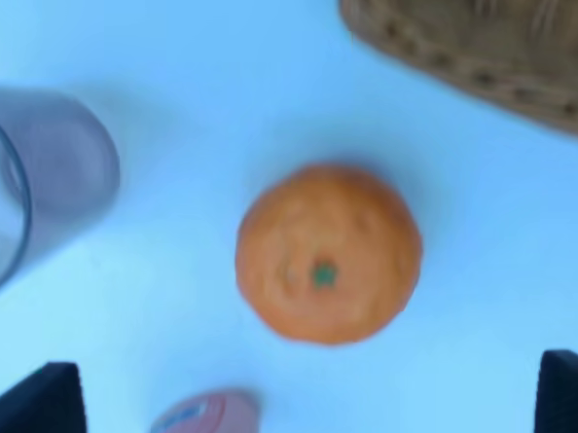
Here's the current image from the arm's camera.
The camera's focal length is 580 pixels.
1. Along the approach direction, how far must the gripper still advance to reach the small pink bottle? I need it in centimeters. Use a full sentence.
Depth-wise, along the approach, the small pink bottle lies in front of the fingers by 10.1 cm.
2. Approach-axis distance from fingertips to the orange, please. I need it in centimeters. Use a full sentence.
Along the tool axis, the orange sits beyond the tool tip by 8.6 cm.
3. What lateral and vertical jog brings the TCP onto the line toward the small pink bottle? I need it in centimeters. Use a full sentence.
For the TCP to aim directly at the small pink bottle, the required in-plane correction is 4.2 cm to the left and 9.6 cm down.
